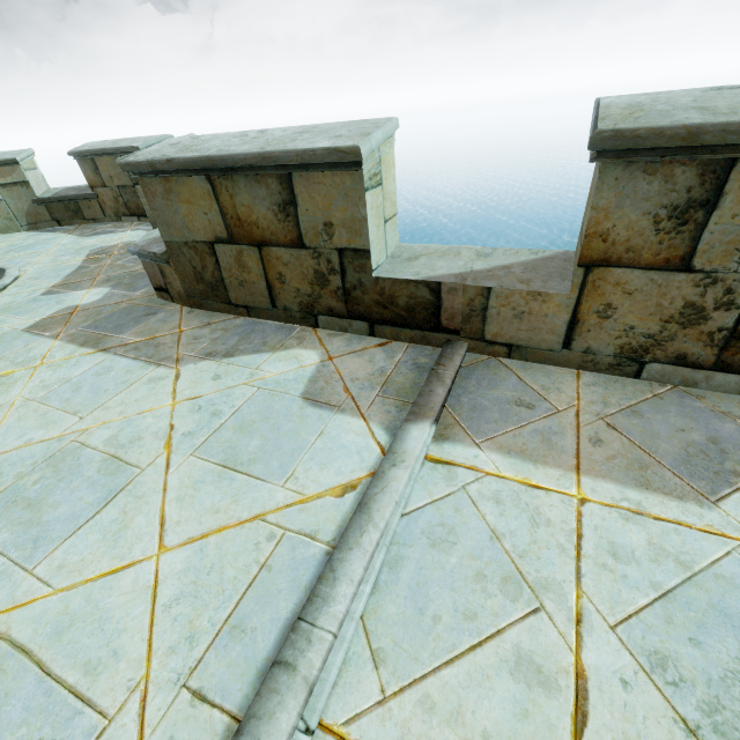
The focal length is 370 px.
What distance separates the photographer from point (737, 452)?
77.4 inches

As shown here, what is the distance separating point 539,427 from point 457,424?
485 mm

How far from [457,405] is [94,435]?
2494 mm

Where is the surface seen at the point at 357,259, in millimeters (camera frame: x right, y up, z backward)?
(-95, 864, -2895)

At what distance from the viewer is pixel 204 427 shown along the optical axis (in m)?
2.52

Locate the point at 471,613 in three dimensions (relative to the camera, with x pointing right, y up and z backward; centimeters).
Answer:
(40, -97, -147)

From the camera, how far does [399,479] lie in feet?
6.27

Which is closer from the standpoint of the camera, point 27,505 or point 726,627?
point 726,627

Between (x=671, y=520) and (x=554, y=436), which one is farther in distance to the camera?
(x=554, y=436)

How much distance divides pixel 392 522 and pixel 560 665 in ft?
2.59

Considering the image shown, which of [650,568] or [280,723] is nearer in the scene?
[280,723]

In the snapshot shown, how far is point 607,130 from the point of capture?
182cm

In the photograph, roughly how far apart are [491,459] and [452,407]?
1.55 ft

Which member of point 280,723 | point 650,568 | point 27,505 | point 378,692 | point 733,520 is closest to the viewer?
point 280,723

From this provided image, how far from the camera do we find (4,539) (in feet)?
6.39

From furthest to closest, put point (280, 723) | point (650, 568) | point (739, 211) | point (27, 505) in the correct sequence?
1. point (27, 505)
2. point (739, 211)
3. point (650, 568)
4. point (280, 723)

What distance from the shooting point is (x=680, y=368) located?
2.35 m

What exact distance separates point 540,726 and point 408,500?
0.93 meters

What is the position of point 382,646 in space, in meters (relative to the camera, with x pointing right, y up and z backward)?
(0.05, -1.06, -1.41)

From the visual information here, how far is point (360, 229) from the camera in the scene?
8.99ft

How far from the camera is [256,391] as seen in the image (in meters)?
2.79

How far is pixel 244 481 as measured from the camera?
2.11 meters

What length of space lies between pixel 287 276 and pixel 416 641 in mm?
2804
